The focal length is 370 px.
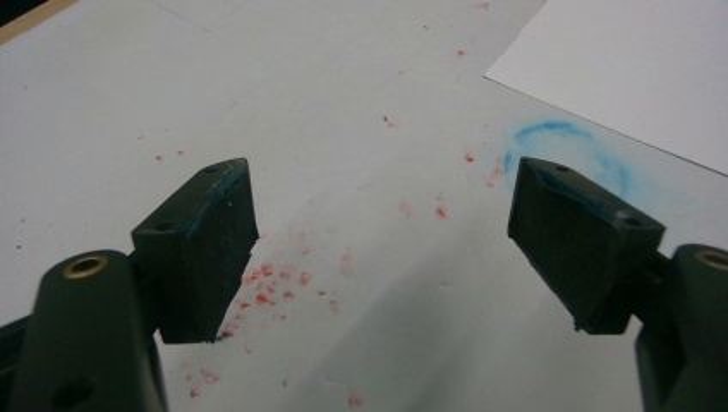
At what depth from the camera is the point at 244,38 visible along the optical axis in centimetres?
24.0

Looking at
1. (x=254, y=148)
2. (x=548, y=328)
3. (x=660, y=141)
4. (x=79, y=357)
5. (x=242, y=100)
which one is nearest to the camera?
(x=79, y=357)

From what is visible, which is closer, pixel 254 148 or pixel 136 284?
pixel 136 284

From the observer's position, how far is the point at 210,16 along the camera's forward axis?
262 millimetres

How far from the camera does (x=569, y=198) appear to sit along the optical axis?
84 millimetres

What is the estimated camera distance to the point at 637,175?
0.471 ft

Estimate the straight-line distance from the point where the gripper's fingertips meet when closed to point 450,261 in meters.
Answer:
0.048

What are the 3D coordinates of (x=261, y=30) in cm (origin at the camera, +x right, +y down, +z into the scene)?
(-6.7, -11.5, 24.1)

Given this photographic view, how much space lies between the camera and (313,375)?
12.5 cm

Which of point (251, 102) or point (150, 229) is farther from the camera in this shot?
point (251, 102)

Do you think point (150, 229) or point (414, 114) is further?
point (414, 114)

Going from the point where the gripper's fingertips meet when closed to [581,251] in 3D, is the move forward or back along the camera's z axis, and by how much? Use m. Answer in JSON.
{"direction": "back", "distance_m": 0.026}

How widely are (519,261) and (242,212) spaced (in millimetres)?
97

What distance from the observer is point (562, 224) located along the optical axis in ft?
0.286

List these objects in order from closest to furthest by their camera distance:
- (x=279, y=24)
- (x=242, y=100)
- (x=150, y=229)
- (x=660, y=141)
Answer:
(x=150, y=229) → (x=660, y=141) → (x=242, y=100) → (x=279, y=24)

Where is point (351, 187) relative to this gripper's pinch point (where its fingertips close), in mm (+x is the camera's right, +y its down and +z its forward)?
(-10, -3, 56)

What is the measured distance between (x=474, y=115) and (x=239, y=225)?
12.2 centimetres

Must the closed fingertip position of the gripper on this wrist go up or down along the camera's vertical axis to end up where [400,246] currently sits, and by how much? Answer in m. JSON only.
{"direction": "down", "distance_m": 0.020}

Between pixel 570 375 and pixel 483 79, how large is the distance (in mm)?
135

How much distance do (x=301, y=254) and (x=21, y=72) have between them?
27.2cm

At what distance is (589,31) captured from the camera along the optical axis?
0.621ft

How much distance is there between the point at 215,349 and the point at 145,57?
0.690ft

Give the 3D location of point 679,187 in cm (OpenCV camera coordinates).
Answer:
(11.8, -0.7, 13.8)

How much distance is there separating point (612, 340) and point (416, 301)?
0.062 meters

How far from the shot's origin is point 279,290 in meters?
0.144

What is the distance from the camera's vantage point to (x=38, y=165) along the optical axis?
20.7cm

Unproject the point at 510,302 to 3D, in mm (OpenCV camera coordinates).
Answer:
(50, 33, 127)
